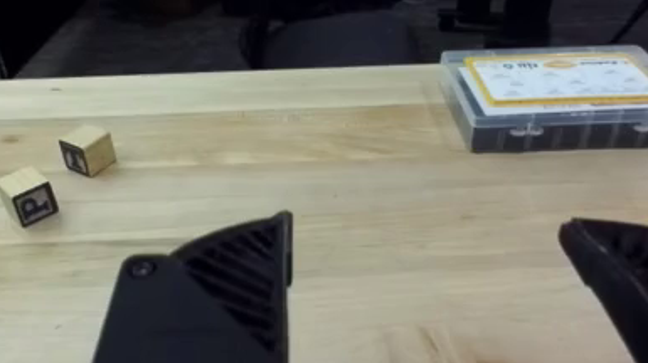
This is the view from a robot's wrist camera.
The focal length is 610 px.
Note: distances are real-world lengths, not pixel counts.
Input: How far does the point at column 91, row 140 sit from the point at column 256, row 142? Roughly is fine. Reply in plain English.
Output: Close to 139 millimetres.
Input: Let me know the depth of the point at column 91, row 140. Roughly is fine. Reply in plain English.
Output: About 493 millimetres from the camera.
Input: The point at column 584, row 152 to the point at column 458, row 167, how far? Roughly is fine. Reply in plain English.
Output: 112 millimetres
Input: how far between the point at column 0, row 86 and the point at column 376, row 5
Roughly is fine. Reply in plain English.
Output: Estimated: 1644 millimetres.
